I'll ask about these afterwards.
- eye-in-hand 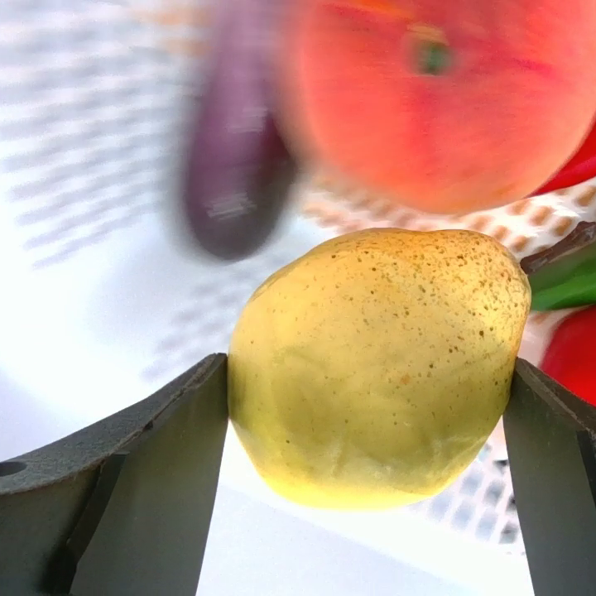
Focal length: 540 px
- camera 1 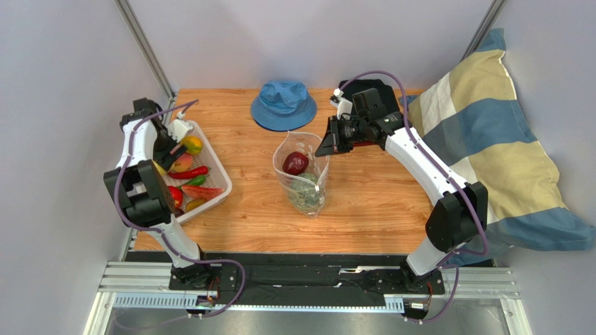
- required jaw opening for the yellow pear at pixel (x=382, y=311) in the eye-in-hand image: 0.068 metres.
